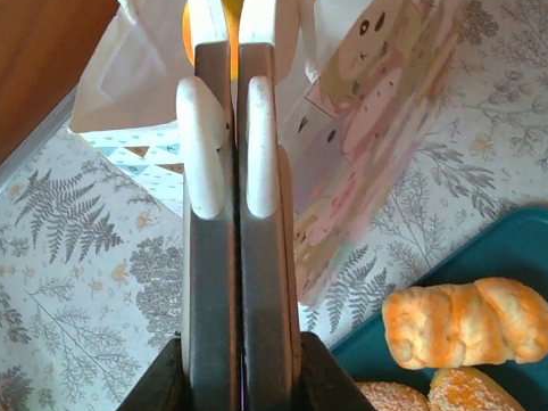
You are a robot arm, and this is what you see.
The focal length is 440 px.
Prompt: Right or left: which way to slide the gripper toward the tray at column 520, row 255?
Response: right

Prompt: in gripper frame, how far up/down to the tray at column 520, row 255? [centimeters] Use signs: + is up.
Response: -12.0

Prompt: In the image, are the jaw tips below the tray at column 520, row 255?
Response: yes

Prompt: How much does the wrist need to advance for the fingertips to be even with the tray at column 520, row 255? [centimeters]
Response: 22.5

